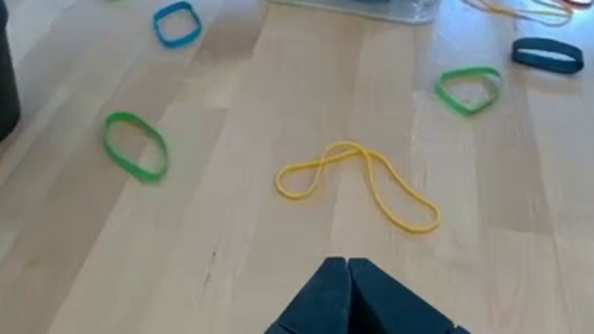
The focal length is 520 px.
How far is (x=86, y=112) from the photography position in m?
0.39

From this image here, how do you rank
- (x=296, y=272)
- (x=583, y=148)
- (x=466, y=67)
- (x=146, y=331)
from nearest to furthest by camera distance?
1. (x=146, y=331)
2. (x=296, y=272)
3. (x=583, y=148)
4. (x=466, y=67)

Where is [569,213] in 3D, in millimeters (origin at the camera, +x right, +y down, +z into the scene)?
(181, 31, 344)

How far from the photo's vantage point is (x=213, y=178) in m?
0.35

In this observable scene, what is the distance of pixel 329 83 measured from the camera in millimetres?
431

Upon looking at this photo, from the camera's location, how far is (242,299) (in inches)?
11.32

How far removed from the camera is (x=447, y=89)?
1.415 feet

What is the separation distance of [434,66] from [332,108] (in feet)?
0.36

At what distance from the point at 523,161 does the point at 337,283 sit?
329mm

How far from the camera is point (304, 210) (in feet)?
1.10

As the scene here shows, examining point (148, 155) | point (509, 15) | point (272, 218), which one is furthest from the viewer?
point (509, 15)

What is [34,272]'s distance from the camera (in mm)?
291

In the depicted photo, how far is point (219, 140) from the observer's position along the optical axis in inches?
14.83

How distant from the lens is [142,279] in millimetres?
293

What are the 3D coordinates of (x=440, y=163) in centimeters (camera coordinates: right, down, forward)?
(10.3, -0.2, 37.2)

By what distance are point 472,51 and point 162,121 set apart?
28.1 cm

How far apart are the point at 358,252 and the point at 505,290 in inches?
3.49

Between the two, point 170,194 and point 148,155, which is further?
point 148,155

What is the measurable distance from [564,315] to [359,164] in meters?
0.16

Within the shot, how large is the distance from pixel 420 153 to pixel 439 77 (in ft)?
0.31

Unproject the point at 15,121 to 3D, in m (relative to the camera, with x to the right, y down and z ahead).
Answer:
(-0.208, -0.033, 0.373)

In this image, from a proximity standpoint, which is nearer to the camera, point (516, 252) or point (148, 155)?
point (516, 252)

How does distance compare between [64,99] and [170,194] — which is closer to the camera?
[170,194]
